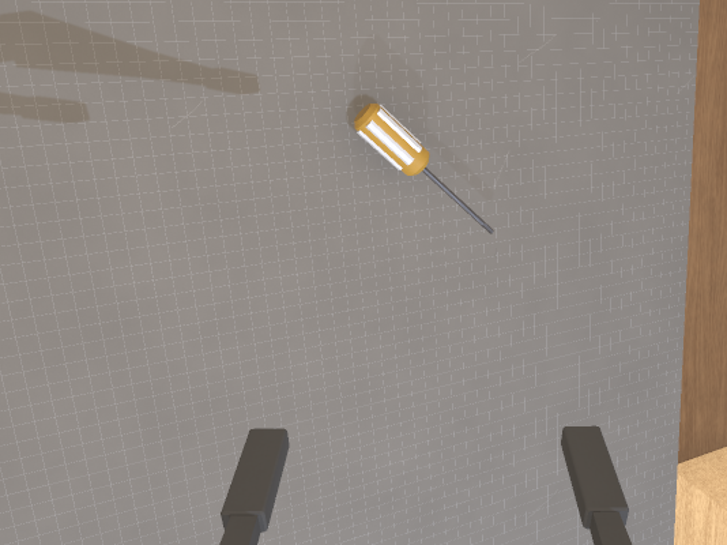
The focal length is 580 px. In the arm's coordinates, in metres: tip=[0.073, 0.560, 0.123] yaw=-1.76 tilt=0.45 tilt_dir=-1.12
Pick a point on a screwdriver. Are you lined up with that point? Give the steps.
Screwdriver: at (400, 149)
Spot straight below the gripper: (295, 245)
Gap right in the image: about 0.061 m
Gap up in the image: about 0.059 m
Image right, in the arm's axes = (cos(yaw), sin(yaw)) = (cos(-1.76), sin(-1.76)) = (-0.188, -0.982)
Image up, in the arm's axes = (-sin(yaw), cos(yaw)) = (0.982, -0.188)
Move = gap right * image right + gap up * image up = 0.061 * (-0.188, -0.982) + 0.059 * (0.982, -0.188) = (0.046, -0.071) m
Target = tip + move = (0.073, 0.560) + (0.046, -0.071) = (0.119, 0.489) m
Distance to move = sqrt(0.046^2 + (-0.071)^2) = 0.085 m
Lined up (within 0.02 m)? 0.085 >= 0.02, so no
